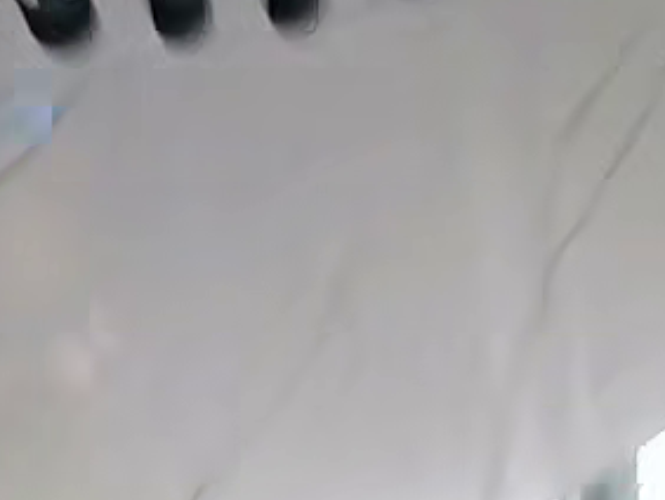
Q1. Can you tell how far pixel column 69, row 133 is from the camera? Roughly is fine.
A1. 706 mm

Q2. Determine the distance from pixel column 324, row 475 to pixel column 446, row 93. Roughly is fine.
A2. 496 mm

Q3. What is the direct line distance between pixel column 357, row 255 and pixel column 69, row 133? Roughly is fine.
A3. 368 mm

